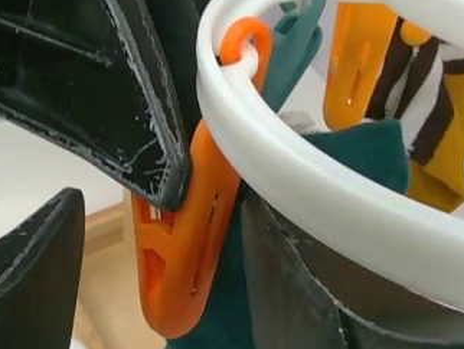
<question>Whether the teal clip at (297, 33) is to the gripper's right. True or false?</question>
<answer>True</answer>
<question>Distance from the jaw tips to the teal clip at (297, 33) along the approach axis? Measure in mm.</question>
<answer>24 mm.</answer>
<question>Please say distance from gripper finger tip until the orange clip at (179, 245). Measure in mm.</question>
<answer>Estimated at 26 mm.</answer>
